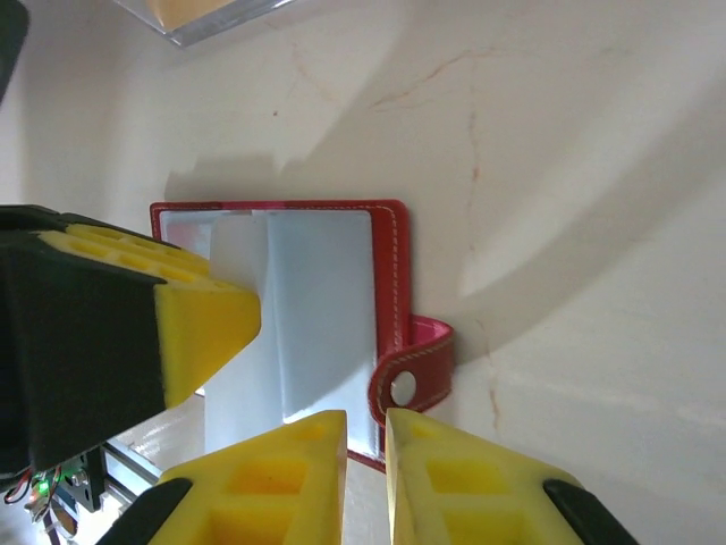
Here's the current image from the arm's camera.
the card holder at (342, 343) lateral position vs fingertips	0.9 cm to the left
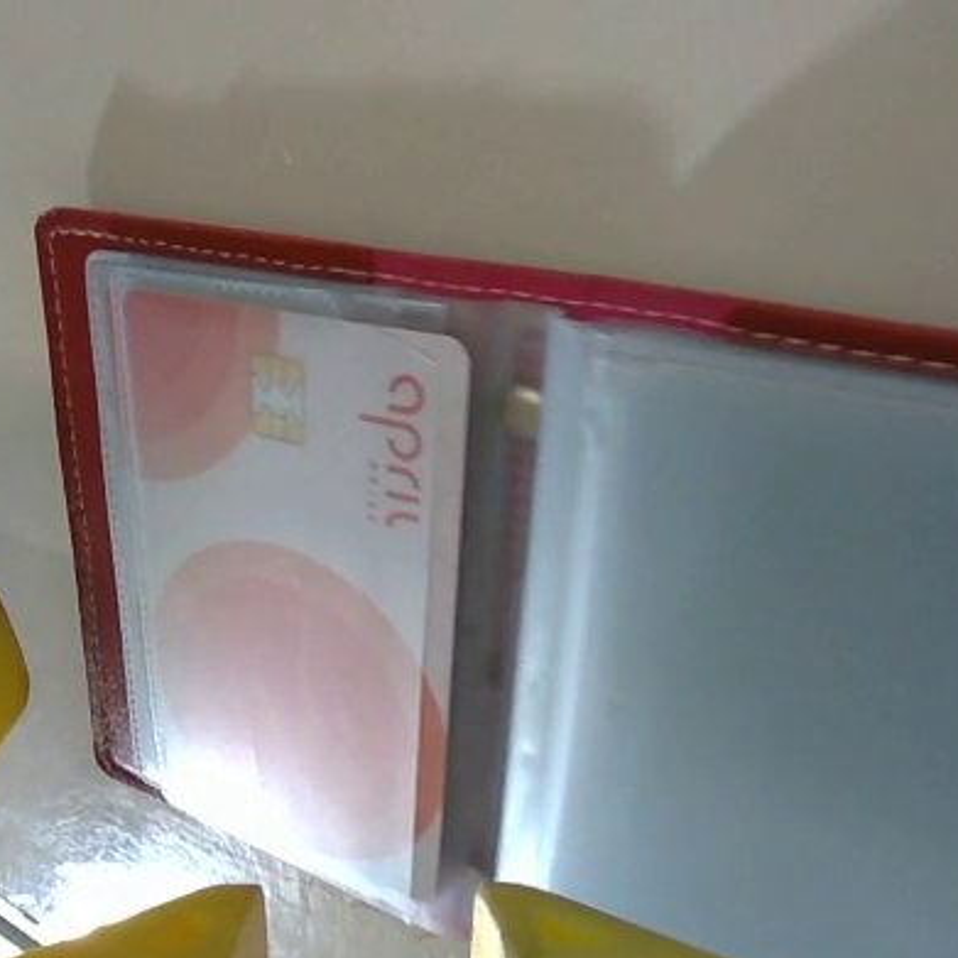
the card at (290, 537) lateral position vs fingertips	1.1 cm to the left
